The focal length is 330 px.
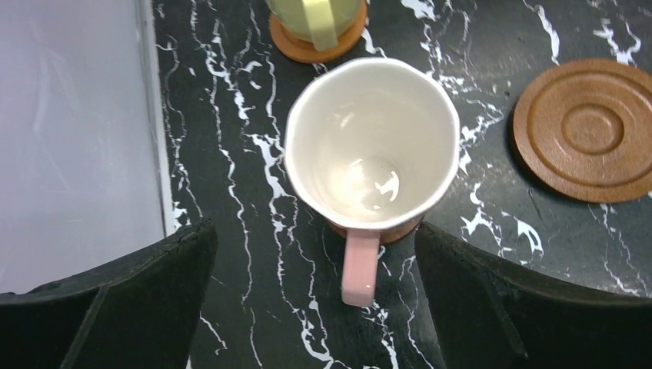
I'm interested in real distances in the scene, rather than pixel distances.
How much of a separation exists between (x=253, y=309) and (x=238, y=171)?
11.7 cm

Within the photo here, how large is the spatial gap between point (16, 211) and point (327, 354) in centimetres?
22.9

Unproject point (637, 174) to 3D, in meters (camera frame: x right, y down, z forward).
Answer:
(0.220, -0.009, 0.228)

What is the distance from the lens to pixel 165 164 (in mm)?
311

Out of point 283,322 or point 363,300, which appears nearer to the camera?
point 363,300

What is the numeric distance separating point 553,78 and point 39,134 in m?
0.38

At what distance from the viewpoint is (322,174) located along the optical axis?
20.4 cm

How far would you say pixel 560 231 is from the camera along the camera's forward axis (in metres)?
0.24

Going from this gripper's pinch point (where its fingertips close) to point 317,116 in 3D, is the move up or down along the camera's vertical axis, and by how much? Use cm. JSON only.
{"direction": "up", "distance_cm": 5.5}

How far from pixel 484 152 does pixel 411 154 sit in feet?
0.30

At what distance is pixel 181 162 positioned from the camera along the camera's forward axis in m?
0.31

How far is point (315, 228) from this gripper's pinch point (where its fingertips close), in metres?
0.12

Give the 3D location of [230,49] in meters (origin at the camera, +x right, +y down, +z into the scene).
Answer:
(-0.087, -0.134, 0.321)

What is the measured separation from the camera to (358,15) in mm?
296

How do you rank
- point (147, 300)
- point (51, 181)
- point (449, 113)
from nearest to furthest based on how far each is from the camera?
point (147, 300) < point (449, 113) < point (51, 181)

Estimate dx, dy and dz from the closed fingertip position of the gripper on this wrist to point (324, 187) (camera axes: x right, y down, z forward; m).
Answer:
(0.005, -0.018, 0.053)

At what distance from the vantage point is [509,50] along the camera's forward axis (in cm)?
27.1

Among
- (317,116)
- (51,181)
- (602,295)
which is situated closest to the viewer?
(602,295)

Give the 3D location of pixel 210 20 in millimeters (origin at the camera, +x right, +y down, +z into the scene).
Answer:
(-111, -169, 332)

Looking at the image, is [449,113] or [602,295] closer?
[602,295]

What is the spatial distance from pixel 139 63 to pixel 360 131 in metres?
0.27

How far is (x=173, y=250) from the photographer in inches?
4.19

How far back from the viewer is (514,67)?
0.877ft

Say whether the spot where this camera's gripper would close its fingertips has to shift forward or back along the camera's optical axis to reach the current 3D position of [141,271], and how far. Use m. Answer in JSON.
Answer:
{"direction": "back", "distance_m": 0.062}

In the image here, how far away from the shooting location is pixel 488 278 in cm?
8.5

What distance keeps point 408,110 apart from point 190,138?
0.706 feet

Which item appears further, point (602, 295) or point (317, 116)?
point (317, 116)
